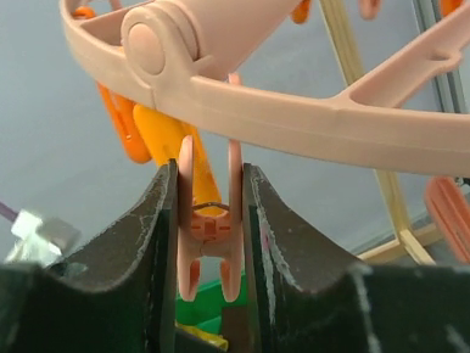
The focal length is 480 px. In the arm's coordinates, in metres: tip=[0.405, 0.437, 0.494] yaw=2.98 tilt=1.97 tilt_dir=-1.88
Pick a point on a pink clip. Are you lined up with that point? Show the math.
Pink clip: pixel (211, 237)
Spot straight below the gripper: (213, 176)
Error right in the picture ≈ -0.003 m
Error up in the picture ≈ -0.018 m
Picture right, in the arm's axes = (cos(yaw), sin(yaw)) = (cos(2.98), sin(2.98)) = (-0.987, 0.161)
Picture up, in the arm's axes = (-sin(yaw), cos(yaw)) = (-0.161, -0.987)
Move = error right × picture right + error up × picture up = -0.003 × (-0.987, 0.161) + (-0.018) × (-0.161, -0.987) = (0.006, 0.017) m
Goal = tip + move = (0.405, 0.437) + (0.006, 0.017) = (0.411, 0.454) m
Length of the move = √(0.006² + 0.017²) = 0.018 m
Lined up (within 0.02 m)? 0.018 < 0.02, so yes
